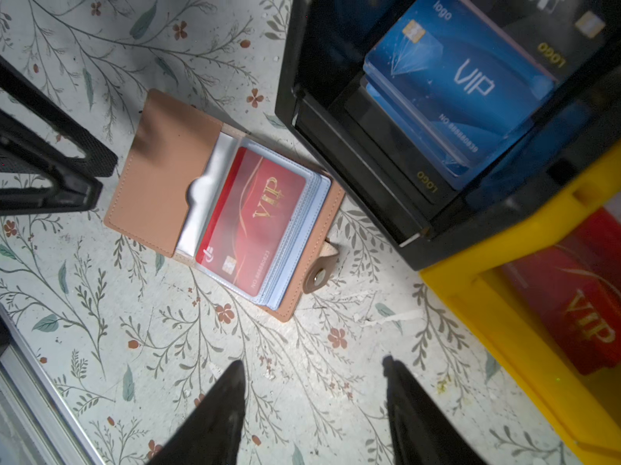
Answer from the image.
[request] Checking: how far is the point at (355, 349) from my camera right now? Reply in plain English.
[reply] Measured from the camera, the point at (355, 349) is 183 mm away.
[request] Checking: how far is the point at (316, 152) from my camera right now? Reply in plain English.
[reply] Measured from the camera, the point at (316, 152) is 150 mm away.
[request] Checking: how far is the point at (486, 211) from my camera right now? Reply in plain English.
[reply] Measured from the camera, the point at (486, 211) is 95 mm away.
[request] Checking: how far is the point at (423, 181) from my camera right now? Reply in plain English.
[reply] Measured from the camera, the point at (423, 181) is 162 mm away.
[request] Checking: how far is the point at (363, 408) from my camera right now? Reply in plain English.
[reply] Measured from the camera, the point at (363, 408) is 183 mm away.
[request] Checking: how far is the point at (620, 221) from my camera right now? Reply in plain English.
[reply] Measured from the camera, the point at (620, 221) is 133 mm away.
